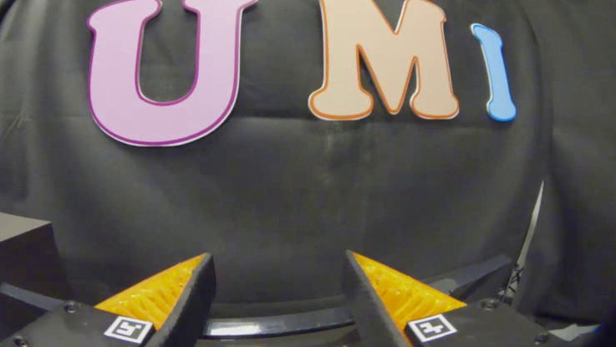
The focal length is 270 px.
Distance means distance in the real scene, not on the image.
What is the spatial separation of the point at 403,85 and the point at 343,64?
11.5 centimetres

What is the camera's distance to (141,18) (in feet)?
1.01

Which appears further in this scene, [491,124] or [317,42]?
[491,124]

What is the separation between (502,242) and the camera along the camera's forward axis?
0.54 m

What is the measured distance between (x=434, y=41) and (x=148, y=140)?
542 millimetres

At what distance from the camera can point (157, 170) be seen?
350 mm

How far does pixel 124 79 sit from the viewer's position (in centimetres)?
31.8

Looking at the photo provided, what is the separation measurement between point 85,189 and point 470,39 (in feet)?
2.71

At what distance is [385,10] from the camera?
0.41 metres

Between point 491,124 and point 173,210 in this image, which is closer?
point 173,210

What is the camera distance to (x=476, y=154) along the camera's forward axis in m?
0.48

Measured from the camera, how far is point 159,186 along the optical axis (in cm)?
35.3

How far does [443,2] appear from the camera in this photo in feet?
1.44

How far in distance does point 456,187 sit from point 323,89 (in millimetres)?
331

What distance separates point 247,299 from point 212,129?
1.054ft

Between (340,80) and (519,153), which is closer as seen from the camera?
(340,80)

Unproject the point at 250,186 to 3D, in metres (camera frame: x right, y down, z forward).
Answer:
(-0.082, 0.021, 0.384)

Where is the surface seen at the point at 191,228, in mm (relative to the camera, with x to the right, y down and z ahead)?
(-169, 97, 373)

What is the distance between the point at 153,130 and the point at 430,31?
53.6cm

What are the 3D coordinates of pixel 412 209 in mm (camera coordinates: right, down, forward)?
(184, 74, 455)

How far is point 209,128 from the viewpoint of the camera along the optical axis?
35.6cm
